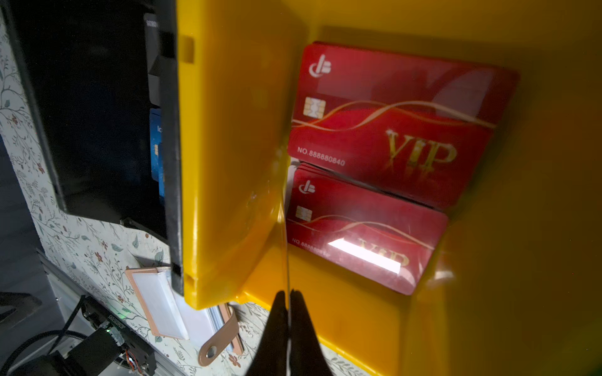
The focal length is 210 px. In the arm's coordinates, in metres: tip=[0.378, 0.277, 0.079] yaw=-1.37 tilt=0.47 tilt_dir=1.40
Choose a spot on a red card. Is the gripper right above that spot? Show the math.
Red card: pixel (396, 119)
Where the gripper would land: (322, 241)
Offset right in the image ≈ 0.034 m
Offset up in the image ≈ 0.074 m
Image right, in the arm's axes = (cos(yaw), sin(yaw)) = (cos(-1.37), sin(-1.37)) = (0.199, -0.980)
Image up, in the arm's axes = (-sin(yaw), cos(yaw)) = (0.980, 0.199)
Move = offset right × image right + offset up × image up = 0.034 × (0.199, -0.980) + 0.074 × (0.980, 0.199) = (0.079, -0.019) m
New position = tip + move = (0.378, 0.277) + (0.079, -0.019) = (0.457, 0.258) m
Length of the move = √(0.079² + (-0.019)²) = 0.081 m
Lined up (within 0.02 m)? 0.081 ≥ 0.02, so no
